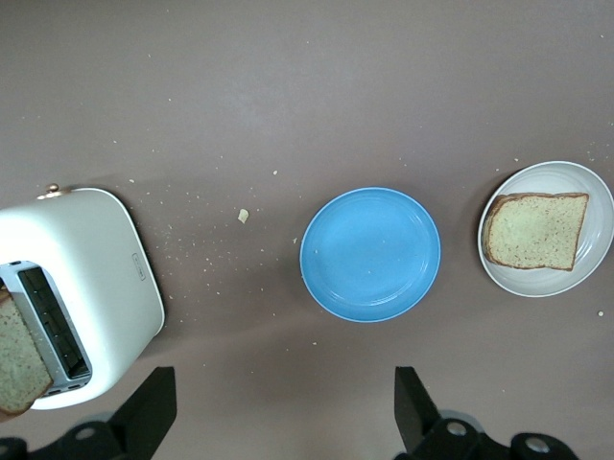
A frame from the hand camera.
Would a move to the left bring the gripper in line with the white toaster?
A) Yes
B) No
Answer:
A
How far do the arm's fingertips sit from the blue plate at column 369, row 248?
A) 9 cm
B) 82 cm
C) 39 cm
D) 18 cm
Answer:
C
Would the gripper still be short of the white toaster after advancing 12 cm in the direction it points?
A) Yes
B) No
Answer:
A
